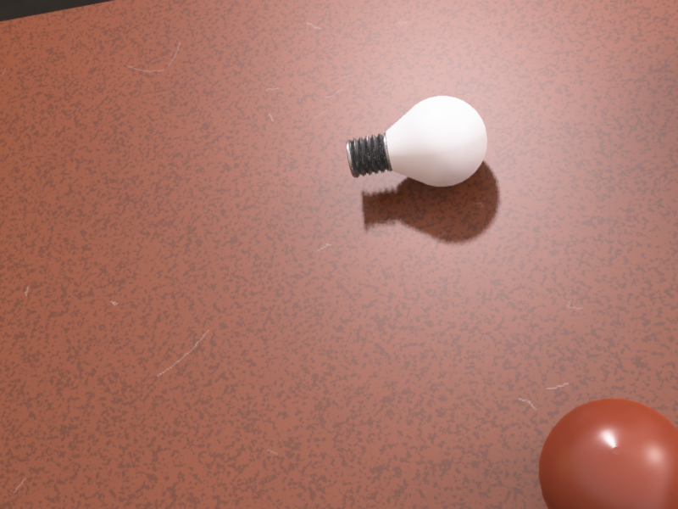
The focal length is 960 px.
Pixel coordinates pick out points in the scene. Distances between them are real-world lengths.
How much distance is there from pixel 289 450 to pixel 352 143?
0.104m

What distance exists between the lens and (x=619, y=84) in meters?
0.337

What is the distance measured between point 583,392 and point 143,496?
0.140 meters

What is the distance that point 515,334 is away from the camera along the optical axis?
0.983ft

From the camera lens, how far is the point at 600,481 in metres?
0.234

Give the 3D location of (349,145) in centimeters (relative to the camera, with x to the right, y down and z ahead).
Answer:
(0.4, -3.7, 32.5)

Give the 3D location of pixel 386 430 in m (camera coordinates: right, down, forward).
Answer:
(0.015, 0.054, 0.294)

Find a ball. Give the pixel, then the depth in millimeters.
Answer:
(610, 458), 235 millimeters

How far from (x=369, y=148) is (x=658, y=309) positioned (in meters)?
0.107

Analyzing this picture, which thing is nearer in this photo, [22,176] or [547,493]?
[547,493]

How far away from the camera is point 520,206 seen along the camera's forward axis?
0.322m

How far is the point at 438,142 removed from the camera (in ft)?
1.015

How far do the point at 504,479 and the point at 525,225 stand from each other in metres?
0.086

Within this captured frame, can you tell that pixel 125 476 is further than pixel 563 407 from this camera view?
Yes

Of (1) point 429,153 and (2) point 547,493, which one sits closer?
(2) point 547,493

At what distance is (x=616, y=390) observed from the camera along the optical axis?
283 mm

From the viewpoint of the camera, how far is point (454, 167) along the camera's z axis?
31.3 centimetres

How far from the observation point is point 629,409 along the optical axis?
244 mm
